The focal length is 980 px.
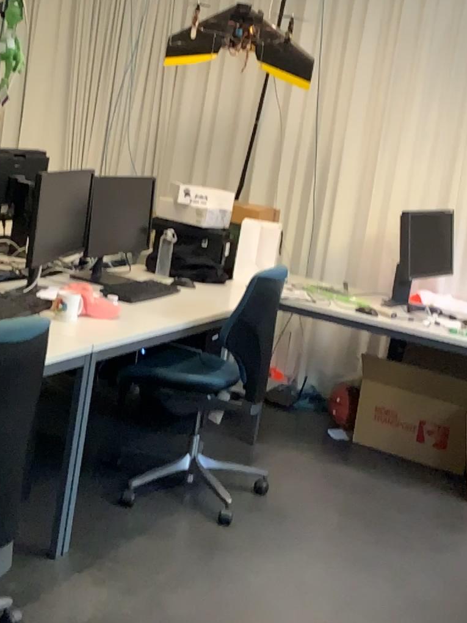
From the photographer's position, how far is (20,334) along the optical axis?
2502 millimetres

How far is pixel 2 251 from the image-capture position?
14.0 feet

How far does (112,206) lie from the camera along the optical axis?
4.59 meters

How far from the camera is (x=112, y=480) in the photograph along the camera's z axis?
159 inches

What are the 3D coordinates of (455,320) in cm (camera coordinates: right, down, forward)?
(105, 4, 461)

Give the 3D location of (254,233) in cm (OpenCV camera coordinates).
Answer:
(11, -40, 497)

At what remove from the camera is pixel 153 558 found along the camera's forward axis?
11.4 ft

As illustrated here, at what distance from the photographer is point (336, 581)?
353cm

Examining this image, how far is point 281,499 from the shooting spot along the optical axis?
421cm

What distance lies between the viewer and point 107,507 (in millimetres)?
3825

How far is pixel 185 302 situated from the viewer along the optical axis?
4.08m

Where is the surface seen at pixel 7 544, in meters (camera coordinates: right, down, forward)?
(-0.57, 0.58, 2.53)
